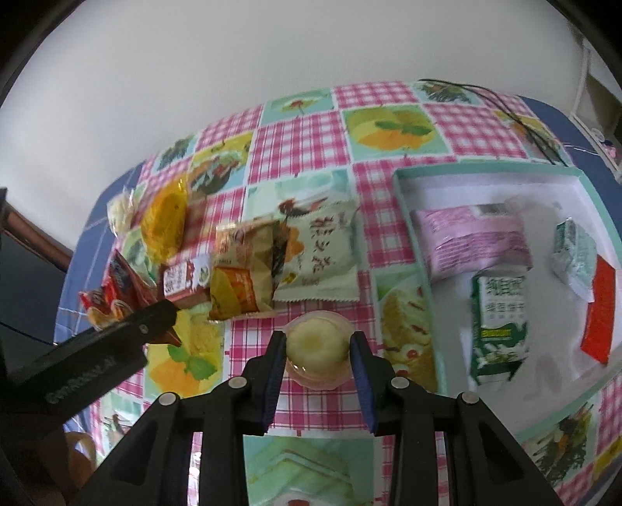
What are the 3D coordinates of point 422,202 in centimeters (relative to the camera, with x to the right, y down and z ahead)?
(9.8, -6.5, 19.6)

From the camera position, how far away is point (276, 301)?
0.599 feet

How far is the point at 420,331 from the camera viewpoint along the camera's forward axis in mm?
159

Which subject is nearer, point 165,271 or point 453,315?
point 453,315

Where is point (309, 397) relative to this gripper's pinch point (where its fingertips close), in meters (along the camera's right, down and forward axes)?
(-0.005, 0.054, 0.030)

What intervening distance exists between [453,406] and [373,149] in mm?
251

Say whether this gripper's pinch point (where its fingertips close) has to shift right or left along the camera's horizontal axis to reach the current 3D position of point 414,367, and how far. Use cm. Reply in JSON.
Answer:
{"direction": "right", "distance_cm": 7.0}

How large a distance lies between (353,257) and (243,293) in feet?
0.28

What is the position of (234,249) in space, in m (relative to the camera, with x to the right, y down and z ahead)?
(-0.063, -0.019, 0.180)

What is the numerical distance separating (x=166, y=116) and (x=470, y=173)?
0.52 m

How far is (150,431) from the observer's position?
4.7cm

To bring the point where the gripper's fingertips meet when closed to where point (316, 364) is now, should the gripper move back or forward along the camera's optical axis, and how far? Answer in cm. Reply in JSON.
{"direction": "back", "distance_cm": 2.6}

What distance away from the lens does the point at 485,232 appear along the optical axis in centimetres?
13.3

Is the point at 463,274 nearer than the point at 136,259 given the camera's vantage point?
Yes

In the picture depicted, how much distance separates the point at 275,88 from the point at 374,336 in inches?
16.01

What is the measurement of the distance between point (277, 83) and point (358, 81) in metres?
0.14

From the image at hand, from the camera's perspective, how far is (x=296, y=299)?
17.7 centimetres

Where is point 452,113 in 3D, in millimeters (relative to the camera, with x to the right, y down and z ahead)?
(189, -222, 234)

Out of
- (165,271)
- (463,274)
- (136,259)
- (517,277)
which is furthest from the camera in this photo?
(136,259)

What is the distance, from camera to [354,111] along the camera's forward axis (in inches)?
10.66

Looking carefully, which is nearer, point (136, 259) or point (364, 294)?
point (364, 294)

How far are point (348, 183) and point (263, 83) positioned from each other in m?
0.27

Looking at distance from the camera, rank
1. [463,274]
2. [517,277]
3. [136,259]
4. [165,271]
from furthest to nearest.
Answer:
[136,259] → [165,271] → [463,274] → [517,277]

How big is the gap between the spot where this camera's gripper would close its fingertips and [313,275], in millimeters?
61

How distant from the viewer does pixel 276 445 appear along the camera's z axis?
147 mm

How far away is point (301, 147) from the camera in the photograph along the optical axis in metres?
0.26

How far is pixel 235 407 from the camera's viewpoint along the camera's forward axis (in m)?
0.07
